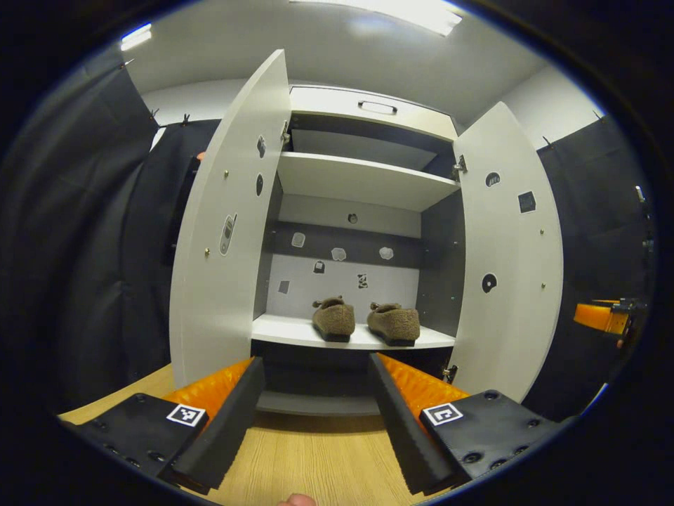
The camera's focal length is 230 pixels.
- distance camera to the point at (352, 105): 0.445 m
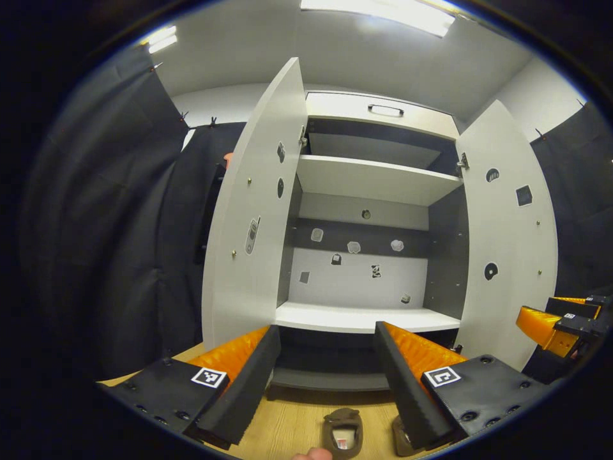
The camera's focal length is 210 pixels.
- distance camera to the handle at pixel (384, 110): 0.482 m
